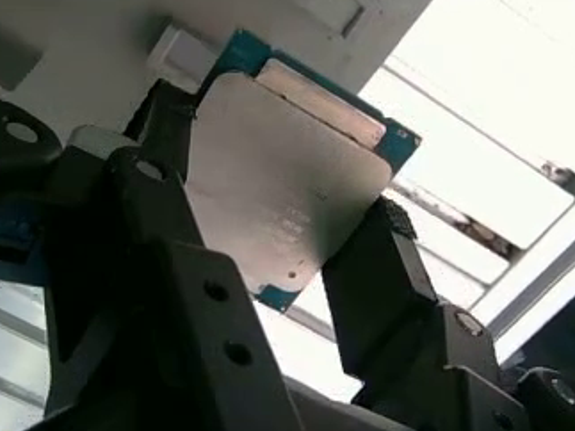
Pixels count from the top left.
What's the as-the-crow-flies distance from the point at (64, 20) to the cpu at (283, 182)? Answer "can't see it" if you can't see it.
5.8 in.
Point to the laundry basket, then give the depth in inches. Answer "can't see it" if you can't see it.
can't see it
